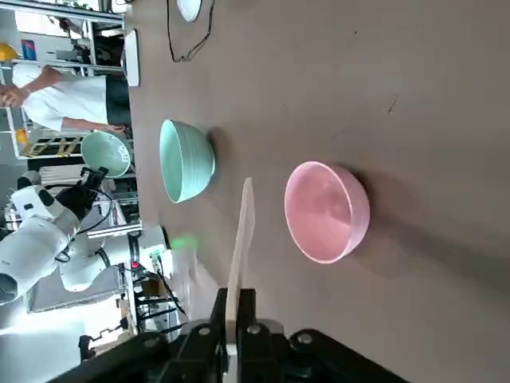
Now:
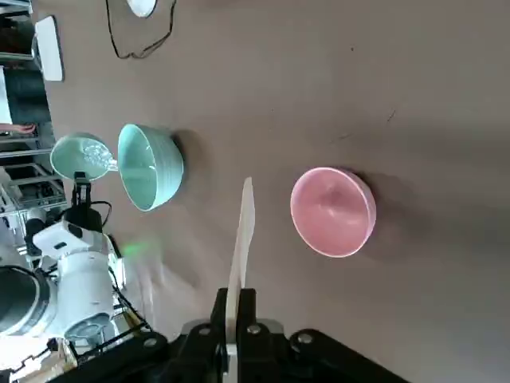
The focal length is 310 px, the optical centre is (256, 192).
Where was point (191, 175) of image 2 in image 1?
[220, 171]
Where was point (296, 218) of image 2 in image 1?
[288, 217]
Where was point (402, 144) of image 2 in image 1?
[399, 137]
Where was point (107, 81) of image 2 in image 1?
[166, 84]
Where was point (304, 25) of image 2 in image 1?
[310, 13]
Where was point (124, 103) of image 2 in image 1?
[176, 103]
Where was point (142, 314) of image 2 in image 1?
[182, 305]
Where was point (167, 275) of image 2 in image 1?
[200, 269]
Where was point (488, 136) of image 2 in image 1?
[494, 125]
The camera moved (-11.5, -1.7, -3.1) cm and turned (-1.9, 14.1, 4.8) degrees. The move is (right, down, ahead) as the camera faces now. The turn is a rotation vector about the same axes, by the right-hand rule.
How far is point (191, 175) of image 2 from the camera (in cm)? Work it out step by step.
In image 1: (220, 171)
Lens distortion: small
With the camera's turn undone = (220, 171) rotated by (1.9, -14.1, -4.8) degrees = (136, 166)
Parallax in x = 136 - 191 = -55 px
Pixels from centre = 136 - 256 = -120 px
Depth = (focal length * move right - pixels from centre * move ahead) / parallax = (310 * (-11.5) - (-120) * (-3.1)) / (-55) = (-3565 - 372) / (-55) = -3937 / (-55) = 71.6 cm
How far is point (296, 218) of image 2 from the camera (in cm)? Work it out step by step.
In image 1: (288, 217)
Lens distortion: small
With the camera's turn undone = (288, 217) rotated by (1.9, -14.1, -4.8) degrees = (213, 207)
Parallax in x = 213 - 296 = -83 px
Pixels from centre = 213 - 256 = -43 px
Depth = (focal length * move right - pixels from centre * move ahead) / parallax = (310 * (-11.5) - (-43) * (-3.1)) / (-83) = (-3565 - 133.3) / (-83) = -3698.3 / (-83) = 44.6 cm
